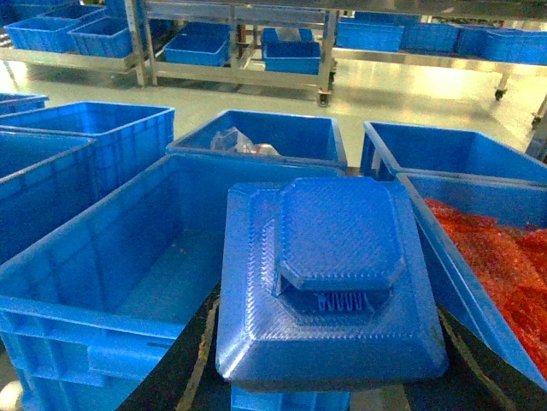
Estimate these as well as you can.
If you stretched a string from the spot at pixel (153, 336) straight to the open blue bin at pixel (102, 282), how long would it be, in centimeters? A rough figure will do.
=> 23cm.
Distance to the open blue bin at pixel (102, 282) exceeds distance to the spot at pixel (478, 384) by how much, in centimeters? A rough figure will do.
=> 37cm.
distance camera the spot at pixel (95, 375)
(Unit: centimeters) A rough figure will do.
=> 28cm.
What's the difference between how far the spot at pixel (479, 142) is and how far the spot at pixel (153, 336) is from the camera, in centimeters? A rough figure will do.
=> 74cm.
what depth is the spot at pixel (341, 348) at
(Unit: centimeters) A rough figure will do.
=> 6cm.
